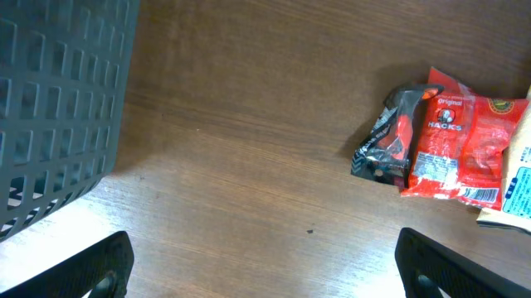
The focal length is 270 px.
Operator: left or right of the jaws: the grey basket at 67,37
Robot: Left
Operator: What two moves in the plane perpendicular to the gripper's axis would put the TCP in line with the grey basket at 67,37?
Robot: 167 millimeters to the left, then 58 millimeters up
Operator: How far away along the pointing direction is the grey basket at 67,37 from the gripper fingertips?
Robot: 171 millimeters
